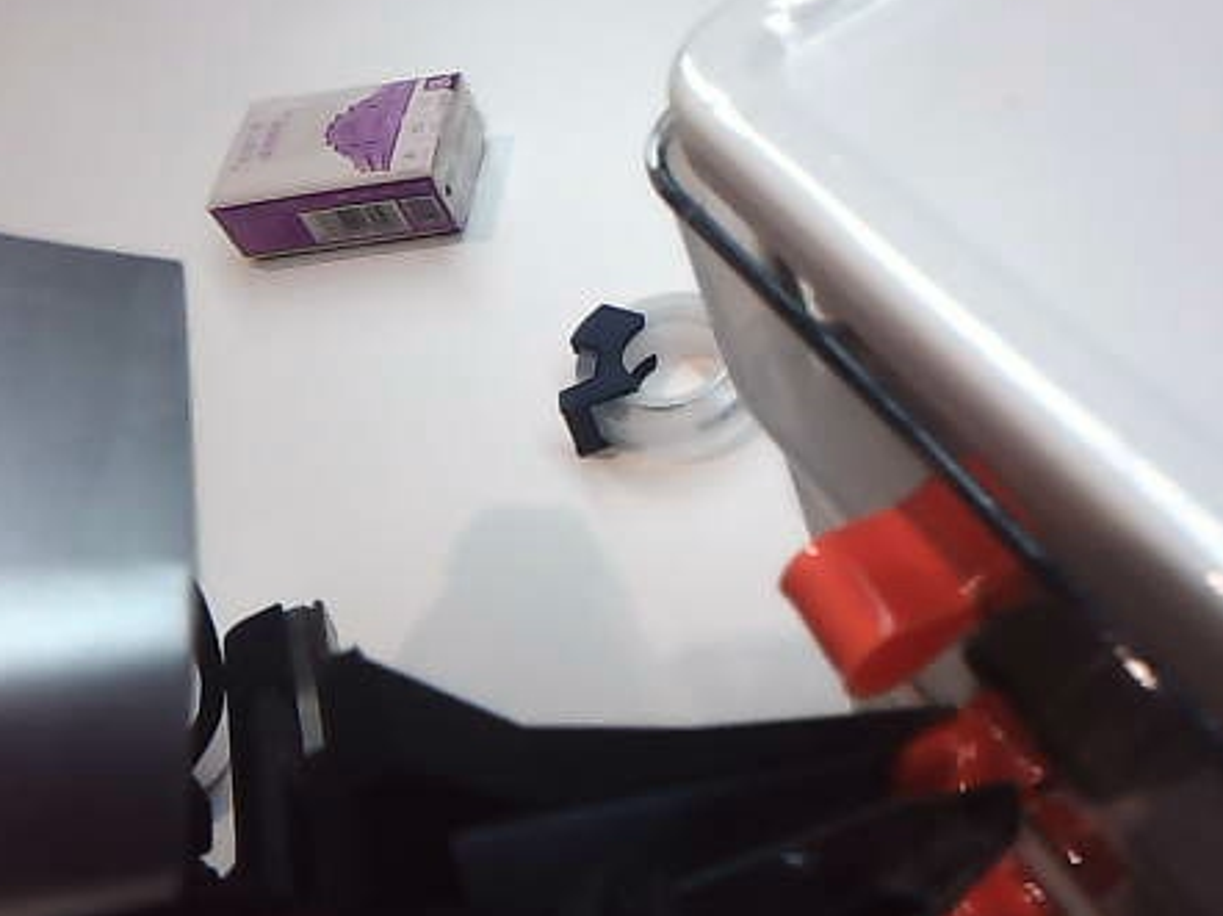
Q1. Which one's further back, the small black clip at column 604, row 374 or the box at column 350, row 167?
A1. The box.

